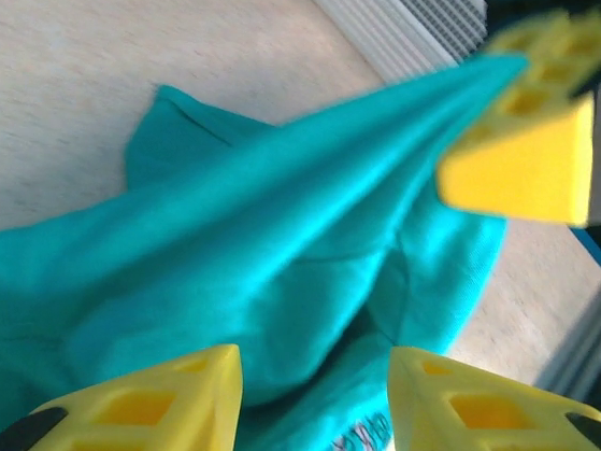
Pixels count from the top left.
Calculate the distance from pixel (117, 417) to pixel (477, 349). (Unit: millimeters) Around 417 mm.
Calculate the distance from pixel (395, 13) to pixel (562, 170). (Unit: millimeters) Around 482 mm.
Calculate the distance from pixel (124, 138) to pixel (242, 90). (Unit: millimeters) Around 149 mm.
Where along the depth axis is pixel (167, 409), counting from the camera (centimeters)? It's about 7.2 cm away.
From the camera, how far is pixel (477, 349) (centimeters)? 41.9 cm, roughly.
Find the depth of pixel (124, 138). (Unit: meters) I'd say 0.360 m.
